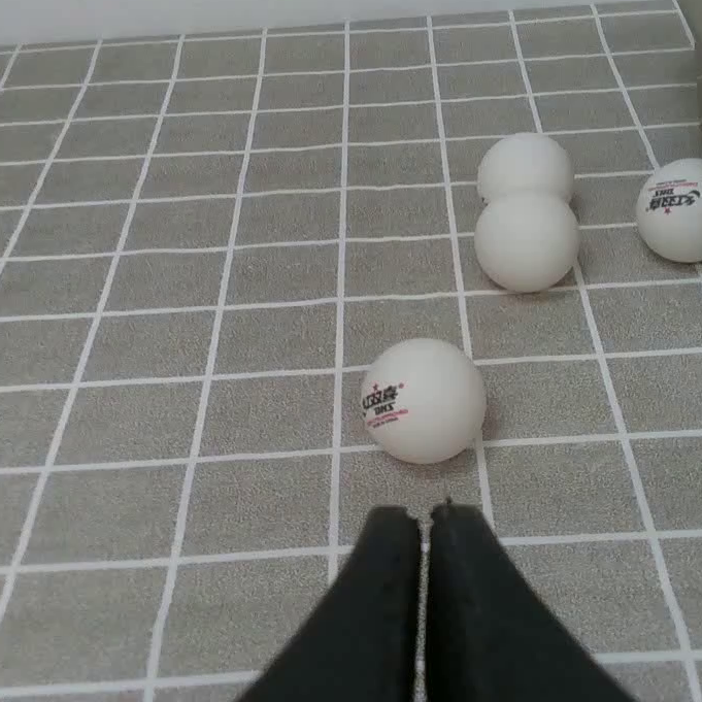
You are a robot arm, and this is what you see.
Would a 6 centimeters slot accommodate the logo-printed ball at (424,399) widthwise? Yes or no? -> Yes.
What's the distance from my viewpoint to the grey coffee tablecloth at (48,351)? In cm, please. -> 34
